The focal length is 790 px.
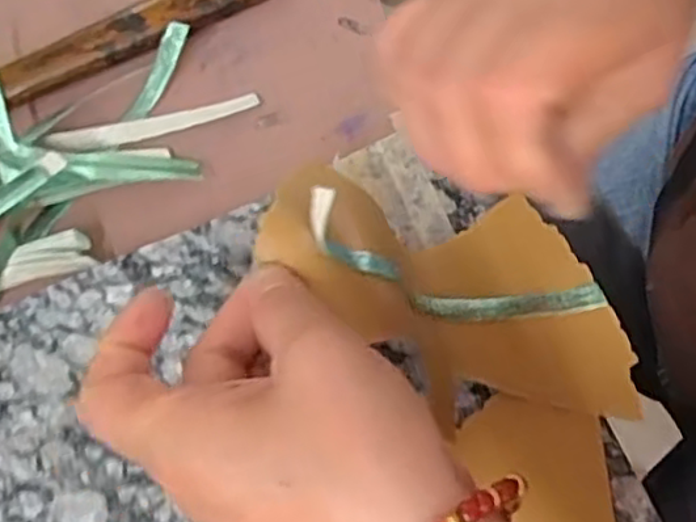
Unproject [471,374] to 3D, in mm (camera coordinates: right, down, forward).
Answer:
(49, 42, 311)

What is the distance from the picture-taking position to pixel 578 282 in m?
0.32

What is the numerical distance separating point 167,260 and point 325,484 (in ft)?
0.58

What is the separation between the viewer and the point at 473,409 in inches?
12.47

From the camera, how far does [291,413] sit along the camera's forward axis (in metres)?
0.21

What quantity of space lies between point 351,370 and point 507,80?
0.284ft

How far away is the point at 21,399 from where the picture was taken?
34.6cm

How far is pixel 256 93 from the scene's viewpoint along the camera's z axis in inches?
15.43

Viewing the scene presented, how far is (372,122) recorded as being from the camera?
0.38m

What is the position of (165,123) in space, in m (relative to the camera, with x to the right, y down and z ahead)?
(-0.087, -0.069, 0.392)

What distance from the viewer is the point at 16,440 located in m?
0.34

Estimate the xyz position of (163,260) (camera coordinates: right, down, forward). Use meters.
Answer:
(-0.078, -0.003, 0.356)

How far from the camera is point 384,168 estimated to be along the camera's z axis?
1.162 feet

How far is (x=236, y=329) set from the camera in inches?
10.68

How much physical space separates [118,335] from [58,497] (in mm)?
100
